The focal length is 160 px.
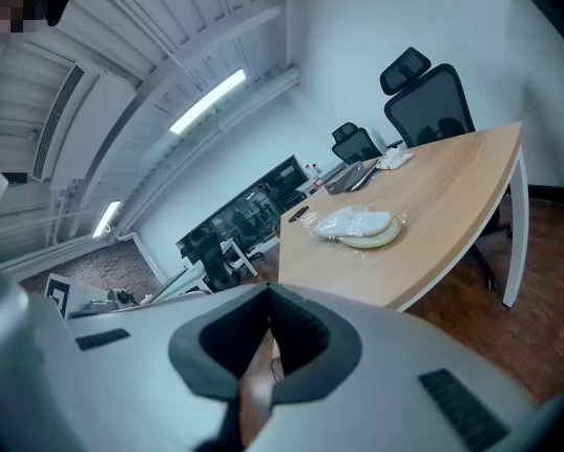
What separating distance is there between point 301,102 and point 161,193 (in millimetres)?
3906

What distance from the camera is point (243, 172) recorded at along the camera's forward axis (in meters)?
3.178

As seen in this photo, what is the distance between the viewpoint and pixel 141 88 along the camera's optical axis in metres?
0.975

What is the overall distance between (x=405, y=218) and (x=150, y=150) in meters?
3.670

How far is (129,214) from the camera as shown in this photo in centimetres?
291.1

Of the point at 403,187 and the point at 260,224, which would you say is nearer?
the point at 403,187

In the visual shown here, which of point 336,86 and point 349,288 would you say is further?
point 336,86

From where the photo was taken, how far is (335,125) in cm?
241.8

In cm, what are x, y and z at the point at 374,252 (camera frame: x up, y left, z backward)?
(-5.5, -18.3, -29.6)

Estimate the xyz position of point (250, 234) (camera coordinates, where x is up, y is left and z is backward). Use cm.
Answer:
(-21.3, 72.5, -361.7)

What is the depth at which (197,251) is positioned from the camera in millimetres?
1565

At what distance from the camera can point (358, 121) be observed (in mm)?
1858

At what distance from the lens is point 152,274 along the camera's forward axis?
370.0cm

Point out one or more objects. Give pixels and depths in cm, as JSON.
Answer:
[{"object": "bagged slippers", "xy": [357, 225], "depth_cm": 36.2}]

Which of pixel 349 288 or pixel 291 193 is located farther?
pixel 291 193

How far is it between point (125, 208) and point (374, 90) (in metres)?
5.324

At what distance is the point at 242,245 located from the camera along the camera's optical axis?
144.89 inches

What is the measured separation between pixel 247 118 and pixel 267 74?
1.036 metres
